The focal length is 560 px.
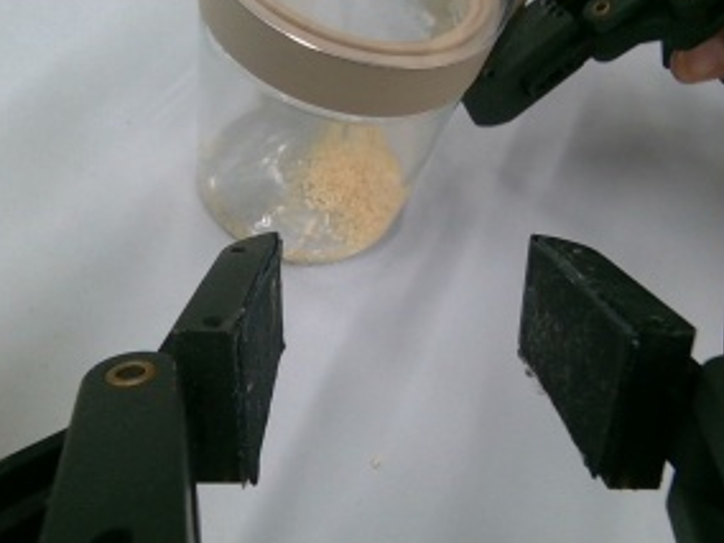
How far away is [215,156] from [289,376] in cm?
7.5

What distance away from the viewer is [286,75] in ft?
0.436

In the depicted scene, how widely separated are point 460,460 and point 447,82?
0.386ft

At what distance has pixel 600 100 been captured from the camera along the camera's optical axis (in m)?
0.290

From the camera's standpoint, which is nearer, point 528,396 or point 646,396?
point 646,396

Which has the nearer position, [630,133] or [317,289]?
[317,289]

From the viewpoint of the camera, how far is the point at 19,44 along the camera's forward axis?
0.215 m

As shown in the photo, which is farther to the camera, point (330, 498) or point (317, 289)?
point (317, 289)

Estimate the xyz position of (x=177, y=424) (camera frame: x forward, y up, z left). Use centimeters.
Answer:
(6.2, -1.7, 2.1)

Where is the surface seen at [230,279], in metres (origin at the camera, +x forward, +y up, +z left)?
(0.089, -0.001, 0.021)

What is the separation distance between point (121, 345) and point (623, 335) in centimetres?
14.8

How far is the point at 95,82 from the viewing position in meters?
0.215

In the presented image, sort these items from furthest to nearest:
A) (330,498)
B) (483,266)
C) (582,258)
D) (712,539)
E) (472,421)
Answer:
(483,266) → (472,421) → (330,498) → (582,258) → (712,539)

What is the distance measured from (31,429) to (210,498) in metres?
0.054

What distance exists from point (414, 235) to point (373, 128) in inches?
3.07

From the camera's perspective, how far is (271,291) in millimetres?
96

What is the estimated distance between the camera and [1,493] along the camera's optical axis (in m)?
0.063

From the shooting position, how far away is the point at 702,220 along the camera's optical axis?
0.267 m

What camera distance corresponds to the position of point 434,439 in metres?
0.183

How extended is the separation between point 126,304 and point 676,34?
0.627 feet

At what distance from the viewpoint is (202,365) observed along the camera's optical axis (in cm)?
7.5

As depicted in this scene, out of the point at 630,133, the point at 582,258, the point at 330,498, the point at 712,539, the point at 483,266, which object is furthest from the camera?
the point at 630,133

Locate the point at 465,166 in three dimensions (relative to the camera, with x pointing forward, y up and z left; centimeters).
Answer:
(24.4, 4.6, -4.5)
